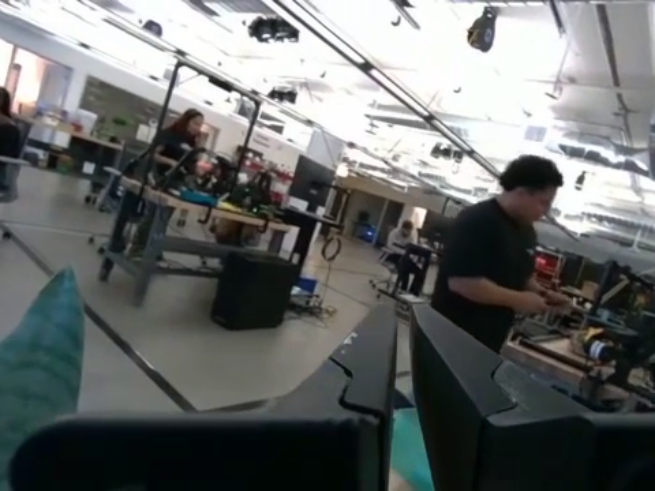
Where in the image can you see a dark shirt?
[487, 266]

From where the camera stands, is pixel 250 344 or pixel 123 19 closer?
pixel 250 344

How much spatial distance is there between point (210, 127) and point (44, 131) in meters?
1.914

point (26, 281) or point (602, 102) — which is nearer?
point (26, 281)

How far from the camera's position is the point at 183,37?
540.3cm

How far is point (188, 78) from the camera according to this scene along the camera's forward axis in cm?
491.8

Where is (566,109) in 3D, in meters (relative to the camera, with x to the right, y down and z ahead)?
(2.470, -1.403, 4.346)

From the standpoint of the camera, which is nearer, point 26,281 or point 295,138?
point 26,281

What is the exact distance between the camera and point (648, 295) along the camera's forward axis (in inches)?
107.75

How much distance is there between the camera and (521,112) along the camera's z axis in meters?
4.941

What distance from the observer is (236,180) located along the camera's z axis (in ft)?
14.728

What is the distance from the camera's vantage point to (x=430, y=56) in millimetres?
4439

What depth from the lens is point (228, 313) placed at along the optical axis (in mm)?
3755

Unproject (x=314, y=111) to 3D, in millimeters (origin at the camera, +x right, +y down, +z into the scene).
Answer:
(-154, -1708, 5678)

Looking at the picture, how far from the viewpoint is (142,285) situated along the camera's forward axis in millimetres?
3699

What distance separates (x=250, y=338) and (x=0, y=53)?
14.145 ft

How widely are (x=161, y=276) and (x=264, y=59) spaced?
2893 mm

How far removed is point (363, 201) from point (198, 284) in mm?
2386
